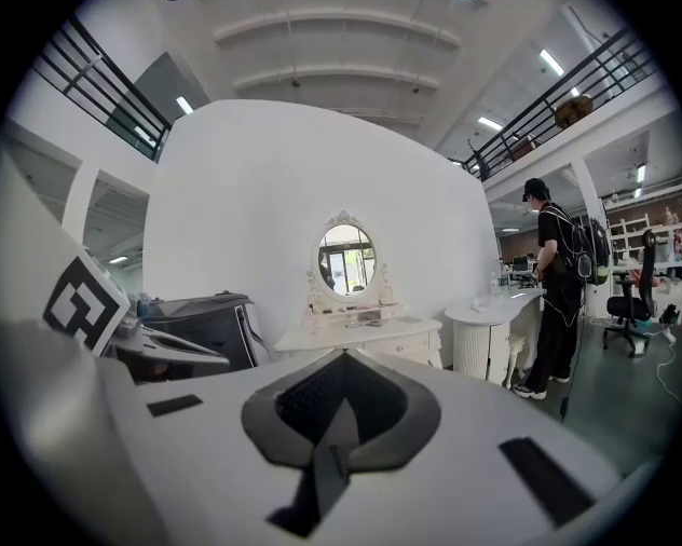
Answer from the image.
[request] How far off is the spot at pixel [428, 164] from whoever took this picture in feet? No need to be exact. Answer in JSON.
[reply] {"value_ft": 4}
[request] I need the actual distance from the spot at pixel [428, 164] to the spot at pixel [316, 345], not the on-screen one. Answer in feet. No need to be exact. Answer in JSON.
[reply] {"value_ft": 6}
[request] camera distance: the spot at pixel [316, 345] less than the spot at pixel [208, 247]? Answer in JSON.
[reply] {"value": true}
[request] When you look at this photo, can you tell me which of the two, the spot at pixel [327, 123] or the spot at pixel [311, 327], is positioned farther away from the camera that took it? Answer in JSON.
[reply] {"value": "spot at pixel [327, 123]"}
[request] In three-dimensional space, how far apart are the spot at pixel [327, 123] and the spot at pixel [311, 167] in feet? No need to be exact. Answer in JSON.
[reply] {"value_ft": 2}
